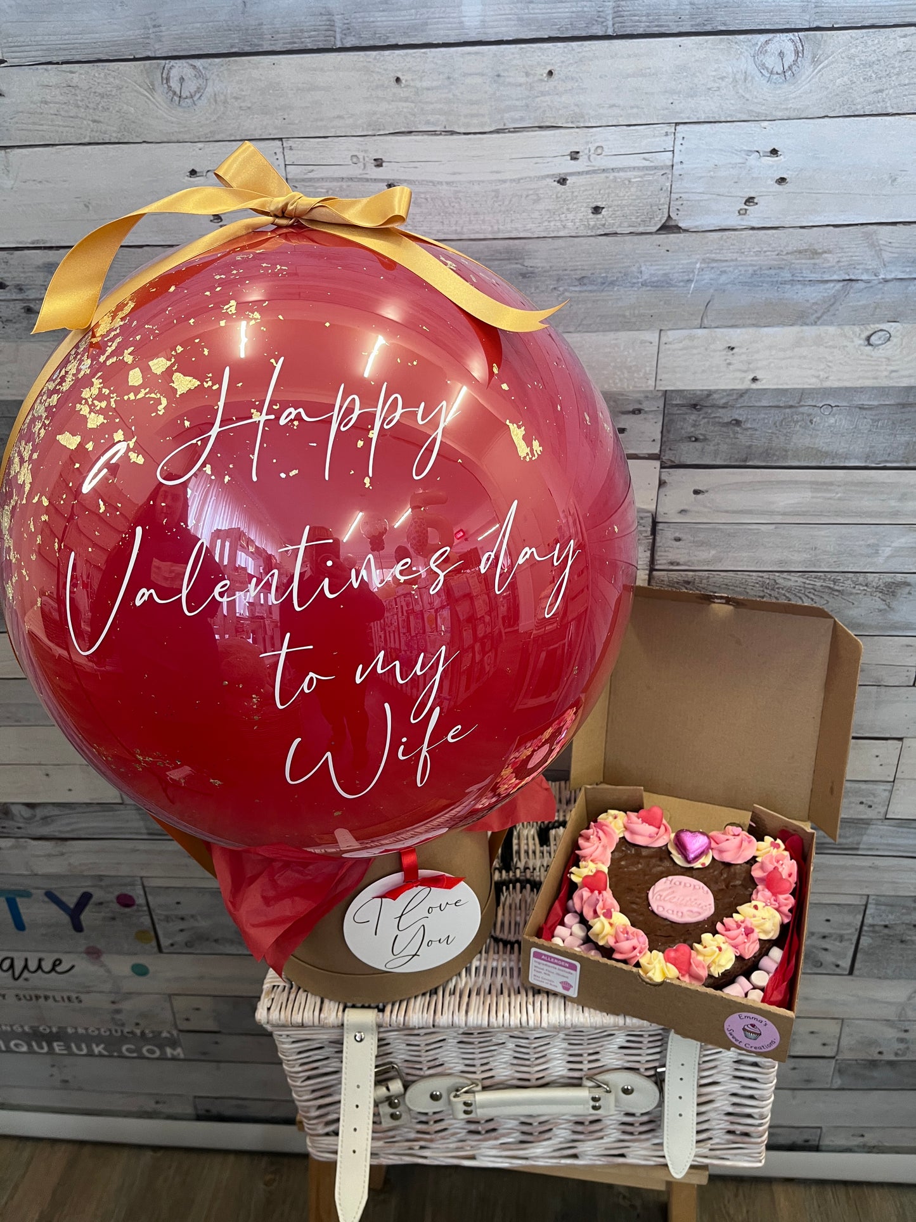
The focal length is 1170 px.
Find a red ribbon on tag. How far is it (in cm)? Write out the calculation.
Position in the image: (416, 876)
Endpoints: (386, 891), (463, 880)
Size in pixels = √((463 - 386)² + (891 - 880)²) = 78 px
Real size ≈ 5.6 cm
Depth = focal length · real size / size in pixels = 1170 · 5.6 / 78 = 84.0 cm
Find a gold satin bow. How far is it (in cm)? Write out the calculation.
Position in the image: (271, 210)
Endpoints: (66, 254), (557, 305)
Size in pixels = √((557 - 66)² + (305 - 254)²) = 494 px
Real size ≈ 29.3 cm
Depth = focal length · real size / size in pixels = 1170 · 29.3 / 494 = 69.4 cm
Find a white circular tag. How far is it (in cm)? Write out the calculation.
Position in the image: (411, 924)
Endpoints: (343, 933), (479, 916)
Size in pixels = √((479 - 343)² + (933 - 916)²) = 137 px
Real size ≈ 10.2 cm
Depth = focal length · real size / size in pixels = 1170 · 10.2 / 137 = 87.1 cm
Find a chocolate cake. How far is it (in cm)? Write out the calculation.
Position in the image: (679, 902)
Endpoints: (569, 877), (786, 921)
Size in pixels = √((786 - 569)² + (921 - 877)²) = 221 px
Real size ≈ 17.7 cm
Depth = focal length · real size / size in pixels = 1170 · 17.7 / 221 = 93.7 cm
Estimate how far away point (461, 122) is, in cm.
92.0
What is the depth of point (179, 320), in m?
0.635
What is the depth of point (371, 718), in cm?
61.5
